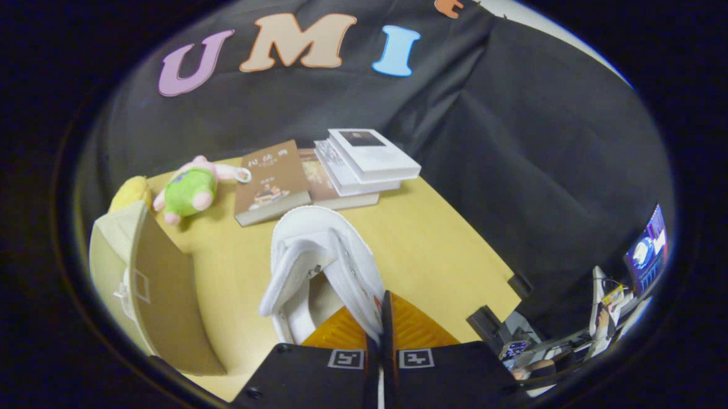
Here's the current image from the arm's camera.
Question: Tell me if the yellow table located at [427, 246] is farther away than the spot at pixel [358, 152].
Answer: No.

Question: Is the spot at pixel [435, 162] nearer the camera than the brown book located at [269, 183] is?
Answer: No.

Question: Which object, the spot at pixel [552, 239] or the spot at pixel [417, 115], has more distance to the camera?
Answer: The spot at pixel [417, 115].

Question: I'd like the distance from the camera to the spot at pixel [252, 127]. [cm]
Answer: About 64.8 centimeters.

Question: From the camera's viewpoint, is the spot at pixel [347, 211] closer in than the spot at pixel [364, 130]?
Answer: Yes.

